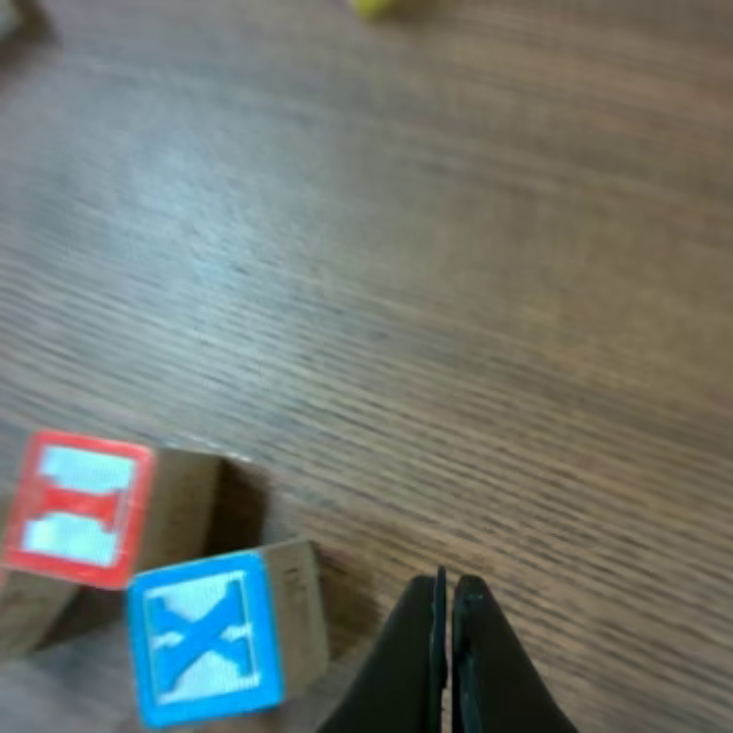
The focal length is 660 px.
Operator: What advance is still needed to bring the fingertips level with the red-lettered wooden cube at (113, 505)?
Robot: 41 millimetres
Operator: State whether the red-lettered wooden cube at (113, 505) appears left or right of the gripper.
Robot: left
